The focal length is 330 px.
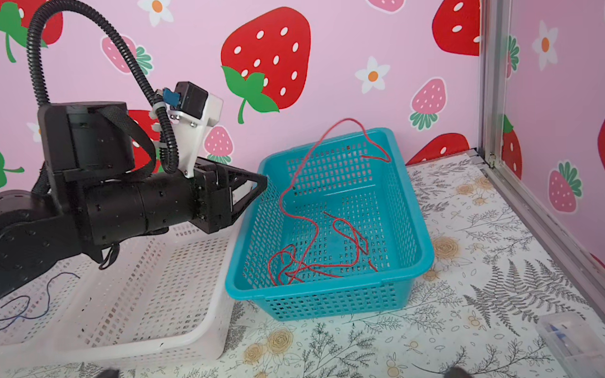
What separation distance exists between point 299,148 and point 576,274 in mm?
464

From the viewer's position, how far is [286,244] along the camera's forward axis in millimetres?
604

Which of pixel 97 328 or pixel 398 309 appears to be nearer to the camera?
pixel 398 309

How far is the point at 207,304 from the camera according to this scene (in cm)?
53.9

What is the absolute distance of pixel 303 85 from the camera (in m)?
0.653

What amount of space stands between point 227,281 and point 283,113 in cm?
37.1

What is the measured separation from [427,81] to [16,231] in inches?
25.76

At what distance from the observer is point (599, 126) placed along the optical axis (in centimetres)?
41.4

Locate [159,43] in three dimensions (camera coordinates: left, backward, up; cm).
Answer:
(27.2, -61.2, 25.7)

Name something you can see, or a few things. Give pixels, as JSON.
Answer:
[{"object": "dark blue cable", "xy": [24, 312]}]

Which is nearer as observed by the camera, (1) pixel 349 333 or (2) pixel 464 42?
(1) pixel 349 333

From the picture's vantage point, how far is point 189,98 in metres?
0.337

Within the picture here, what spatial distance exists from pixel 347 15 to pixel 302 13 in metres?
0.080

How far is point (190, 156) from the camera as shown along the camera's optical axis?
346mm

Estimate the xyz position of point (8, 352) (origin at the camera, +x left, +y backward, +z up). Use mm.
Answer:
(428, -439, -222)

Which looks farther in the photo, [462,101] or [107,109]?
[462,101]

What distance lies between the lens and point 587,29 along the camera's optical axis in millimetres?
402

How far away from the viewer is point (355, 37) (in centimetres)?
60.9
